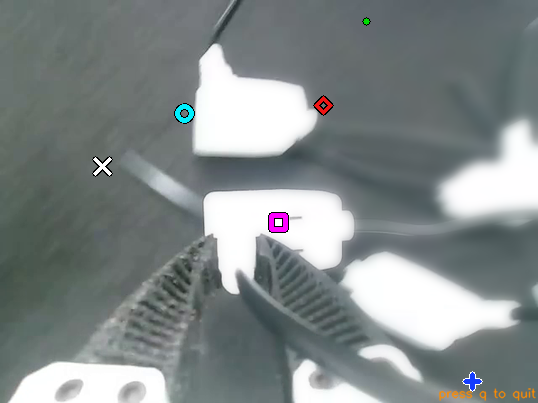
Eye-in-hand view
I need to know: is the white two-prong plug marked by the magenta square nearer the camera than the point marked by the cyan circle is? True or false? true
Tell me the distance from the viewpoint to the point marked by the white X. I'd say 19.4 centimetres.
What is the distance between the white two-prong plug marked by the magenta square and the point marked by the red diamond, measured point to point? Around 10.8 centimetres.
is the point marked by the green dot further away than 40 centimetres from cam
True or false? false
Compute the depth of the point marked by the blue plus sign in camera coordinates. Somewhere near 19.7 centimetres.
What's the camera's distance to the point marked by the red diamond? About 22.6 centimetres from the camera.
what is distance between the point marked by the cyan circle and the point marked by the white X It's about 5.1 centimetres.
